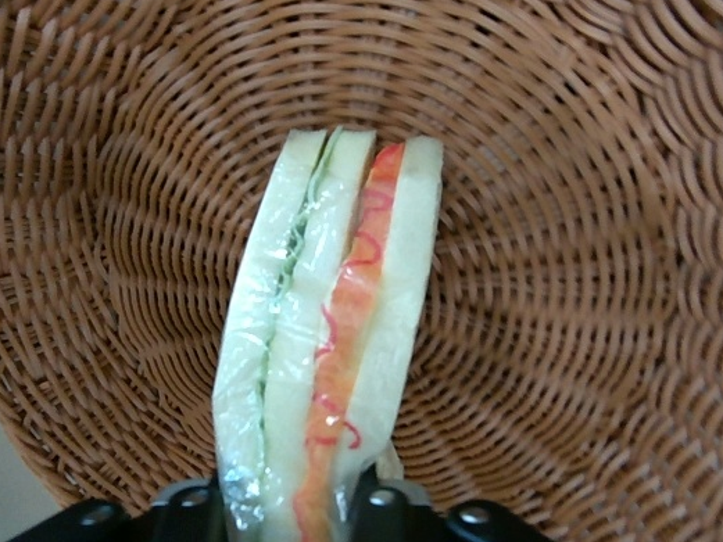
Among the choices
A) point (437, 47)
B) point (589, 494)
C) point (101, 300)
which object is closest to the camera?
point (437, 47)

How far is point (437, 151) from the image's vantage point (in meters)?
0.160

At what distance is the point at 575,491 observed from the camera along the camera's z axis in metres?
0.198

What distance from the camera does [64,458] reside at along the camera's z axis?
0.216m

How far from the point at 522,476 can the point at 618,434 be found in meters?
0.040

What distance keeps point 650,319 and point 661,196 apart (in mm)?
41

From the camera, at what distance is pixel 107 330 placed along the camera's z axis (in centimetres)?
23.1

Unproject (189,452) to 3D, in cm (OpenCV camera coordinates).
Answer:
(-7.7, 8.2, 23.7)

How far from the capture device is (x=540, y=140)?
169mm

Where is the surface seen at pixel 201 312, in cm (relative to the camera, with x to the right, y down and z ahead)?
(-6.6, 1.7, 21.9)

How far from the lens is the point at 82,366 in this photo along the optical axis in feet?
0.736

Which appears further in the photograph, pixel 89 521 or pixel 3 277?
pixel 3 277

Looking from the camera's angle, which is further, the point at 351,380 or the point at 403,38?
the point at 403,38

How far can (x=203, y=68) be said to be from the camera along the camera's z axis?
18.8cm

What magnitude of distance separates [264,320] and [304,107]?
8.4 centimetres

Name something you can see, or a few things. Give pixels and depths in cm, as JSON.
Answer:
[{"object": "sandwich", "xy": [322, 387], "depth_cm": 12.9}]

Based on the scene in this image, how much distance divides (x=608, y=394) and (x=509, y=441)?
4.1cm

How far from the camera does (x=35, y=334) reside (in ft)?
0.703
